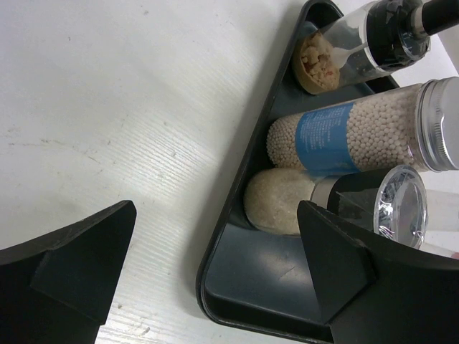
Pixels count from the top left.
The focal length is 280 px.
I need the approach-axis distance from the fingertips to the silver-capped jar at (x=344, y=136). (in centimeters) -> I'd say 7.2cm.
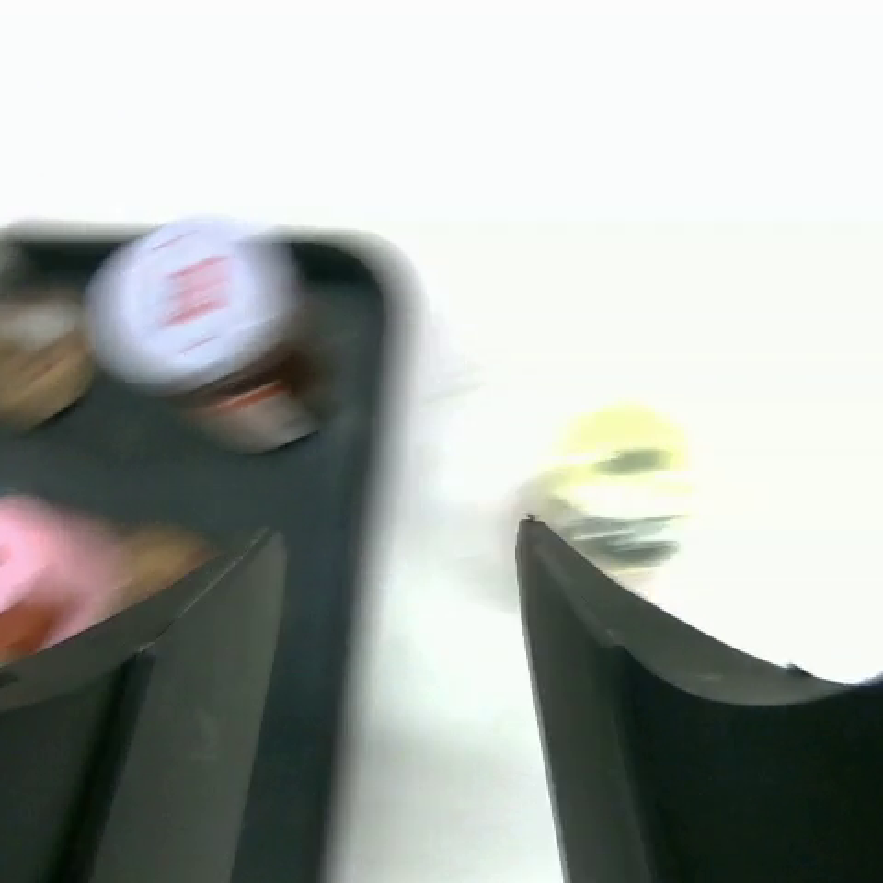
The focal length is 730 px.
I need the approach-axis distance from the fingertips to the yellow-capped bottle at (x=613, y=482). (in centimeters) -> I'd say 4.0cm.
